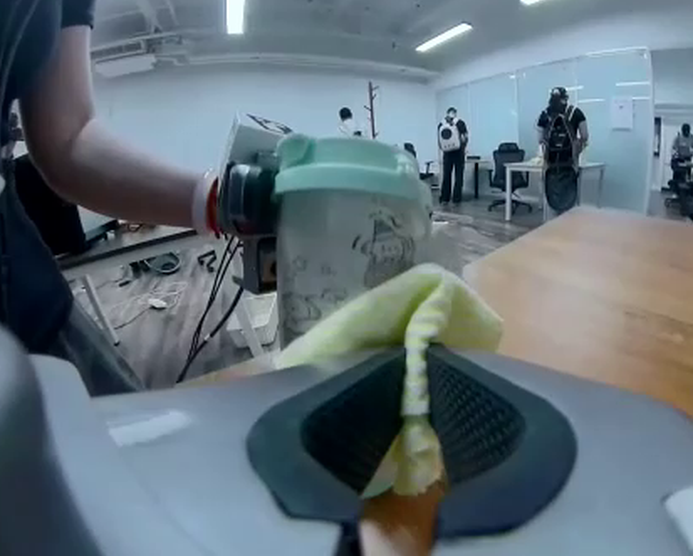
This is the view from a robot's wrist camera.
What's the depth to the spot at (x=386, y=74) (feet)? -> 14
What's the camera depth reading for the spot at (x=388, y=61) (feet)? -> 12
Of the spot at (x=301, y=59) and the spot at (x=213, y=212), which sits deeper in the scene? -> spot at (x=301, y=59)
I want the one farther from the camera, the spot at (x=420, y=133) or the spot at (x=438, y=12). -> spot at (x=420, y=133)
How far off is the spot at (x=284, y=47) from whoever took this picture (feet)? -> 11
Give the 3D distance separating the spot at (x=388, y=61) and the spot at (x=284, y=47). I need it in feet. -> 7
